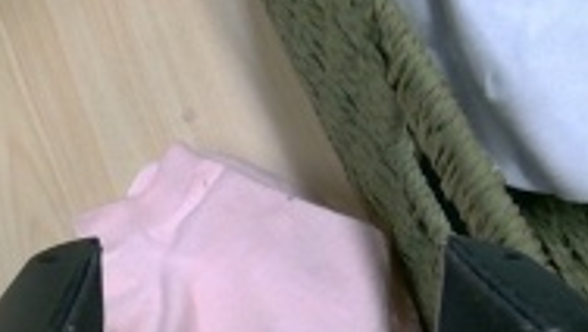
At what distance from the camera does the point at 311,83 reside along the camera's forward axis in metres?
0.281

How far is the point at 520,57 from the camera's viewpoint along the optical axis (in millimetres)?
243

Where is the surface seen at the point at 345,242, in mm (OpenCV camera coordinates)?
(17, 26, 231)

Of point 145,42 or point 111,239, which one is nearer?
point 111,239

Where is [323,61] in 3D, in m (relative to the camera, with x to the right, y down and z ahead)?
(0.009, -0.036, 0.244)

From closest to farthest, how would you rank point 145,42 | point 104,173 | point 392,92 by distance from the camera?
point 392,92 → point 104,173 → point 145,42

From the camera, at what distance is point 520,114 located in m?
0.239

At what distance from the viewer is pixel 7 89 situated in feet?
1.020

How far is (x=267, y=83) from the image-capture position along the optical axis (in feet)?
0.992

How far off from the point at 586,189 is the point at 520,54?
0.165 feet

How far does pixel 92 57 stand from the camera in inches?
12.37

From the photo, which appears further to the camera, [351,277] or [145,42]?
[145,42]

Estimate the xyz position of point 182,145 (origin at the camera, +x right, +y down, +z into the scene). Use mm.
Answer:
(-44, -8, 270)

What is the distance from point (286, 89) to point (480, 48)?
8.8cm

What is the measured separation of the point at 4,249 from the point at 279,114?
13.3 cm

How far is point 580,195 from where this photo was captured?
243 millimetres

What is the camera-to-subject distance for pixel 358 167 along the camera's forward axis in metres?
0.258

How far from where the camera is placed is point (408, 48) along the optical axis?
0.549 ft

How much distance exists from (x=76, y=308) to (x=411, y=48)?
112 mm

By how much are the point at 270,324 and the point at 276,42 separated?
0.437 ft

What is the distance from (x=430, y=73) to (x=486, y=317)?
8.8cm

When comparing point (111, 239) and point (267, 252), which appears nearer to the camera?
point (267, 252)

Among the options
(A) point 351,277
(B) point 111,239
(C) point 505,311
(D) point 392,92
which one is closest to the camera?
(C) point 505,311
